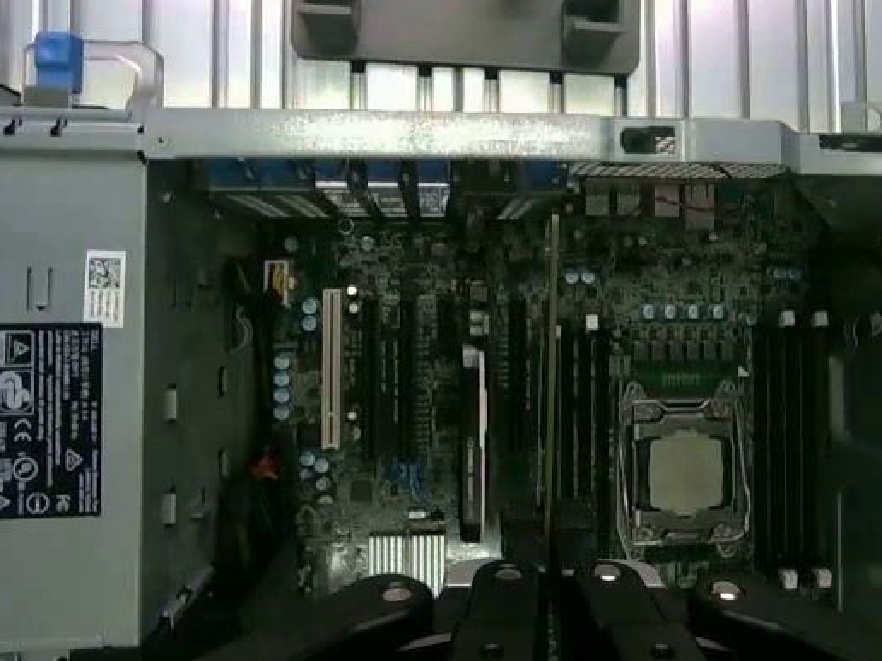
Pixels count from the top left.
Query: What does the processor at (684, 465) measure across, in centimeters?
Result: 4.4
